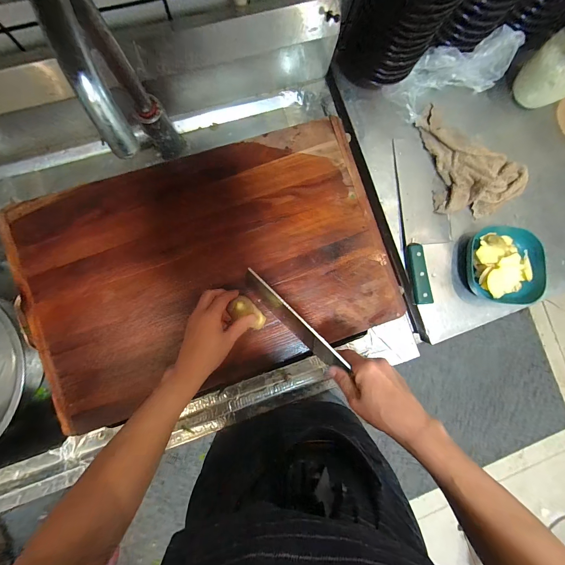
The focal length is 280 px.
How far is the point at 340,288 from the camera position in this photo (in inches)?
19.53

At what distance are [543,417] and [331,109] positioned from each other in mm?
1851

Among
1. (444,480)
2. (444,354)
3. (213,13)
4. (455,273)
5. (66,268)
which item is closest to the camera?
(444,480)

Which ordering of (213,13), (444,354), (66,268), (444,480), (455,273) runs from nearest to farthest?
1. (444,480)
2. (213,13)
3. (66,268)
4. (455,273)
5. (444,354)

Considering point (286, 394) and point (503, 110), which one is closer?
point (286, 394)

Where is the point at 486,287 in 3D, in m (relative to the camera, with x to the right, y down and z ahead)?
(0.371, 0.009, 0.503)

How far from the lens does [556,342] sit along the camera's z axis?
4.880 ft

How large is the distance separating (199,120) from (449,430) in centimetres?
169.3

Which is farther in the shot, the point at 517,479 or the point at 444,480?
the point at 517,479

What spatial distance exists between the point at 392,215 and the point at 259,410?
0.432 m

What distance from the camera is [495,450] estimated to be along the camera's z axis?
54.72 inches

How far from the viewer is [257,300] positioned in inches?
18.37

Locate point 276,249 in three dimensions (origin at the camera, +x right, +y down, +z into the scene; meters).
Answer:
(-0.011, -0.059, 0.488)

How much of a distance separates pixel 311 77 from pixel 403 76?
163 mm

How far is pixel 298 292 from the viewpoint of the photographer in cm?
48.9

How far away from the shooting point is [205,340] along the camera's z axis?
376 millimetres

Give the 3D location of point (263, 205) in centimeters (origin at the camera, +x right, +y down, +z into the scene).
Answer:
(-3.4, -13.7, 49.0)

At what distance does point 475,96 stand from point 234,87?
473 mm

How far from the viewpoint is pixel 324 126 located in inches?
19.47

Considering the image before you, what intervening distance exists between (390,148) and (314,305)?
0.331 m

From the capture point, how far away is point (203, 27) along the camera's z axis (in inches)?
16.27

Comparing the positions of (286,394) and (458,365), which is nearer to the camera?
(286,394)

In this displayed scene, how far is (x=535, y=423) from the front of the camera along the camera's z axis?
1.426m
